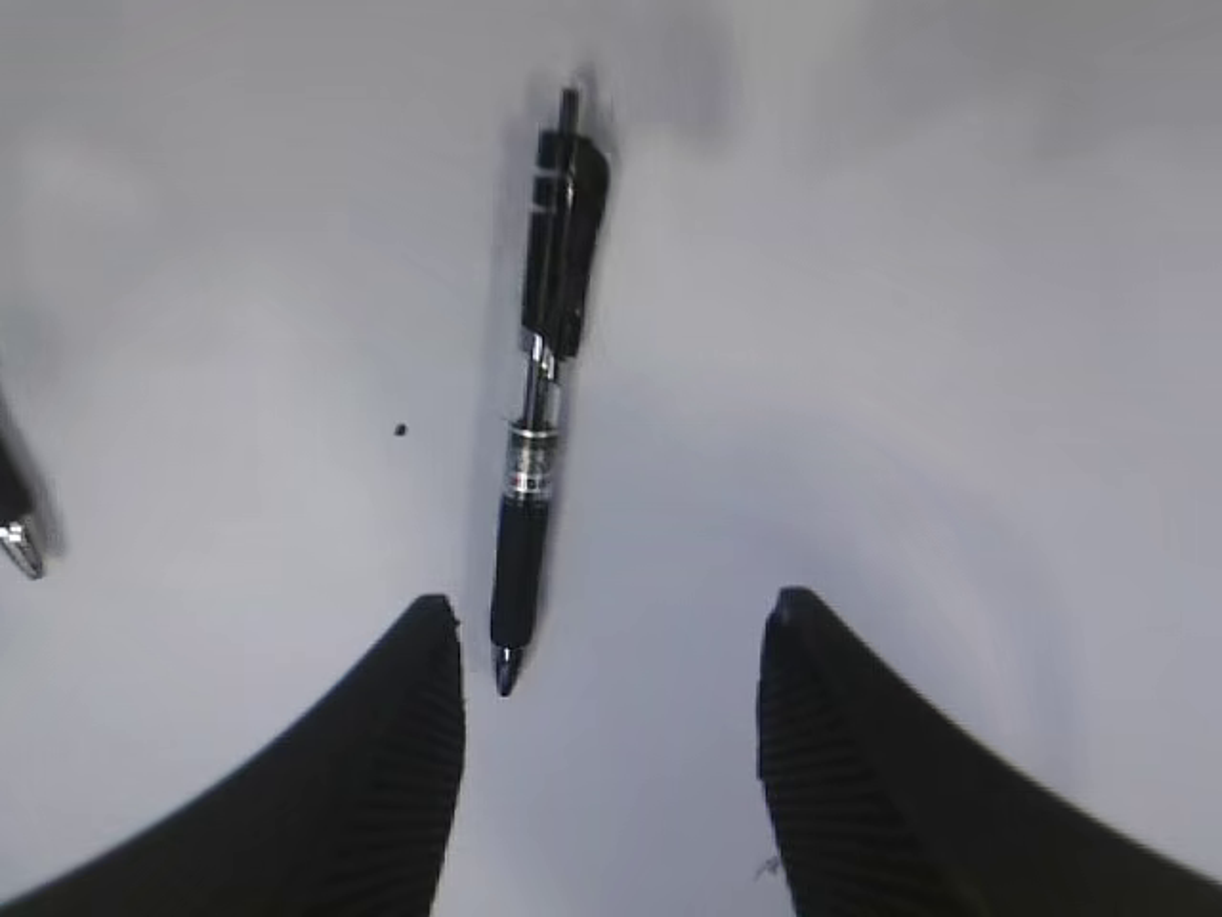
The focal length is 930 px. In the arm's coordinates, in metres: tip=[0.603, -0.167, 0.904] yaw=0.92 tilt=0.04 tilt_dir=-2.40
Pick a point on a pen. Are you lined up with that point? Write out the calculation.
Pen: pixel (569, 180)
Spot straight below the gripper: (615, 345)
Gap right in the image ≈ -0.010 m
Gap up in the image ≈ 0.039 m
Image right, in the arm's axes = (cos(yaw), sin(yaw)) = (cos(0.92), sin(0.92)) = (0.606, 0.796)
Image up, in the arm's axes = (-sin(yaw), cos(yaw)) = (-0.796, 0.606)
Move = gap right · image right + gap up · image up = -0.010 · (0.606, 0.796) + 0.039 · (-0.796, 0.606) = (-0.037, 0.016) m
New position = tip + move = (0.603, -0.167) + (-0.037, 0.016) = (0.566, -0.151) m
Distance to move = √((-0.037)² + 0.016²) = 0.040 m
Lined up (within 0.02 m)? 0.040 ≥ 0.02, so no
